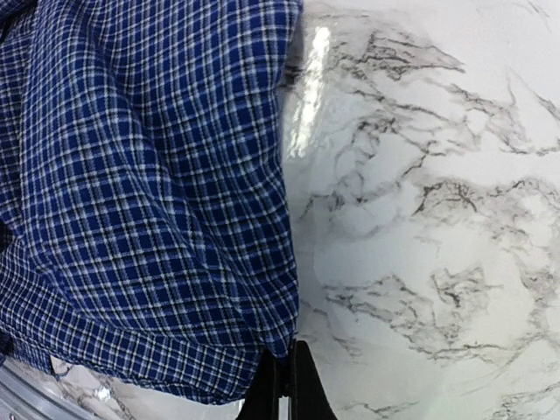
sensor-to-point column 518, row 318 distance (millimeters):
96
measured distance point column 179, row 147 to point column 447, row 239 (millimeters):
103
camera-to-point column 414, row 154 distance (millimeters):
97
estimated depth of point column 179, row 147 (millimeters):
103
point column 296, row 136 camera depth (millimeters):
102
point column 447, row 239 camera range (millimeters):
98
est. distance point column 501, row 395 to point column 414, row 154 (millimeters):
130
